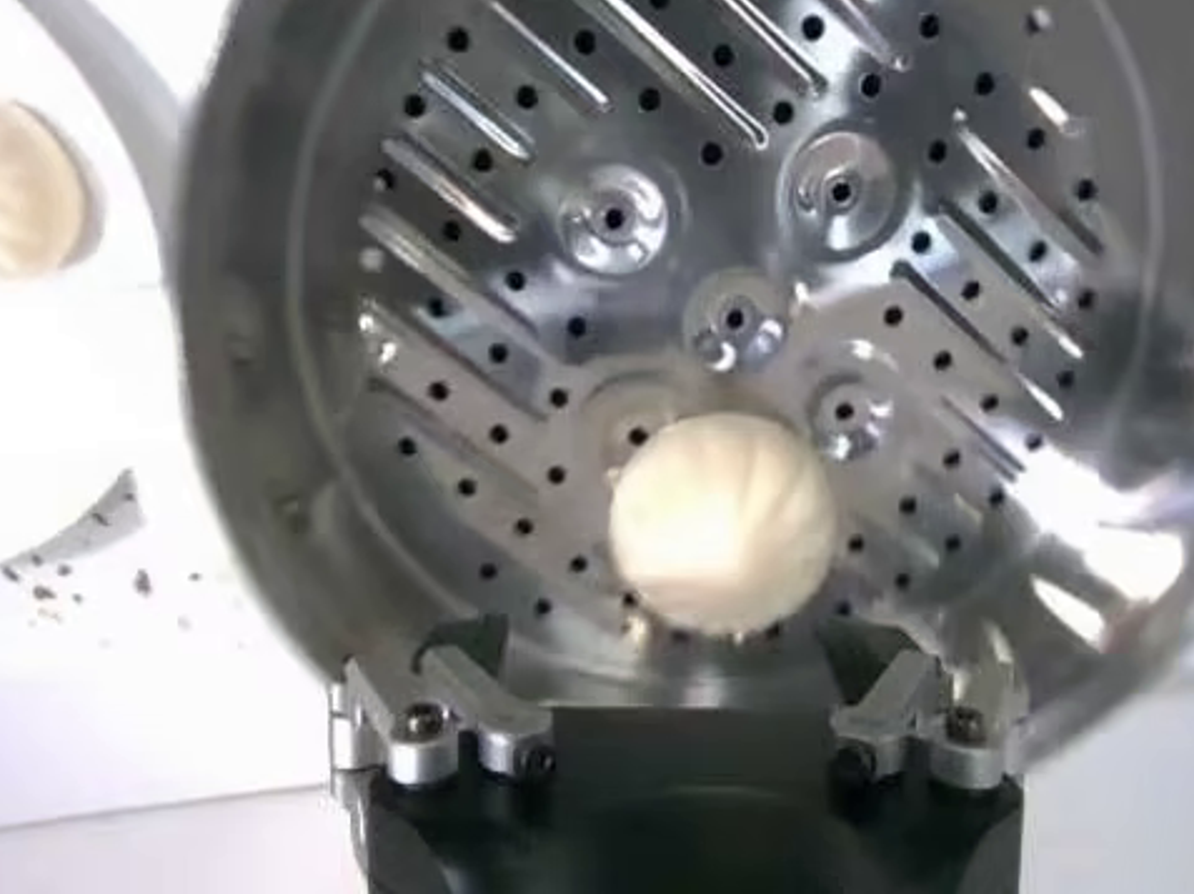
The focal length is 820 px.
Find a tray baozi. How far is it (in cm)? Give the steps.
Position in the image: (724, 519)
Opposite edges: (609, 523), (837, 523)
Size in pixels = 837 - 609 = 228 px
Actual size ~ 7.4 cm
Distance = focal length * actual size / size in pixels = 820 * 7.4 / 228 = 26.6 cm
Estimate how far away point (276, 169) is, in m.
0.219
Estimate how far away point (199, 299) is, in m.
0.192
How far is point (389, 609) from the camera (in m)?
0.268
